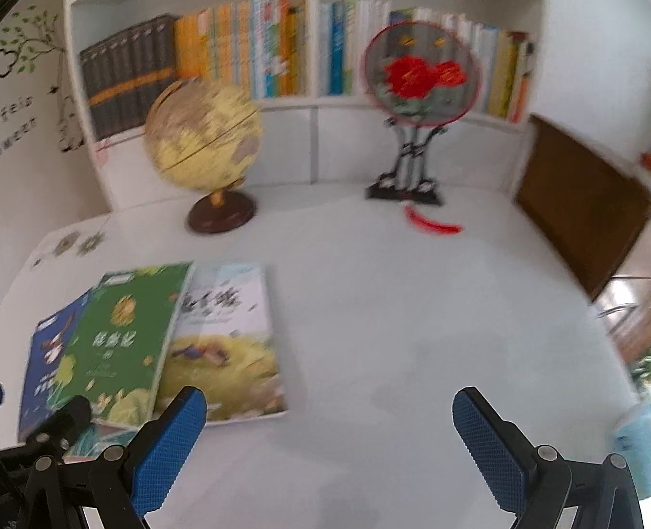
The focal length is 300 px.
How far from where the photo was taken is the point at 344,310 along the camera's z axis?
14.42 inches

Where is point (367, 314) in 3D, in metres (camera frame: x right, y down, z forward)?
(0.053, 0.063, 0.362)

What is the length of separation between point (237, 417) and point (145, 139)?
43.4cm

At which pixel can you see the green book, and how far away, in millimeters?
(123, 343), 269 millimeters

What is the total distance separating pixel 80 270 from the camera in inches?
17.08

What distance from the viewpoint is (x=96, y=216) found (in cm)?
58.8

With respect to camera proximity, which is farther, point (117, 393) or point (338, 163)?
point (338, 163)

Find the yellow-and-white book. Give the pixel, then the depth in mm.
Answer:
[223, 343], 306 mm

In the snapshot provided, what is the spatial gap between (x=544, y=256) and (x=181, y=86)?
0.709 metres

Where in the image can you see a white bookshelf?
(314, 110)

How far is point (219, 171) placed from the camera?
1.316 feet

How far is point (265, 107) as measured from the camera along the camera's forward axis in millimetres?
506

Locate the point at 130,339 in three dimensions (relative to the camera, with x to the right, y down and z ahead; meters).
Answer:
(-0.221, 0.076, 0.272)

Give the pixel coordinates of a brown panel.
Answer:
[578,206]

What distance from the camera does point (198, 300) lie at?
1.135 feet

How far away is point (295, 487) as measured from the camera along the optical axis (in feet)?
0.689

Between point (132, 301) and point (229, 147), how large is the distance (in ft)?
0.799

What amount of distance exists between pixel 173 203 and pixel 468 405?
0.659 m

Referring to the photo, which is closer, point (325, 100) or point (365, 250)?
point (365, 250)

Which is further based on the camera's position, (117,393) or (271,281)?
(271,281)

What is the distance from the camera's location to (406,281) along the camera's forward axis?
1.334ft
